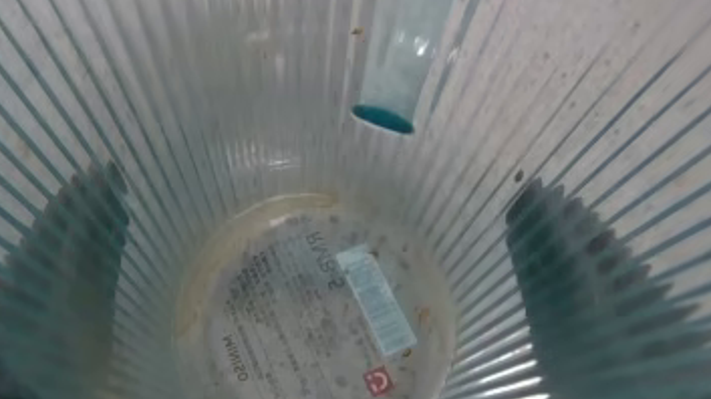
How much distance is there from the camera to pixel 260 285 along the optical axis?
6.21 inches

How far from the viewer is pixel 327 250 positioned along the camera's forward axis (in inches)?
6.34

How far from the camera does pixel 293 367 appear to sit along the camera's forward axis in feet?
0.502

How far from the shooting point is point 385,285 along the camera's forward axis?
159 mm

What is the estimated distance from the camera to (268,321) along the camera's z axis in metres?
0.156

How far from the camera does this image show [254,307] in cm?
15.6

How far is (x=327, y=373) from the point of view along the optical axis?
0.503 feet
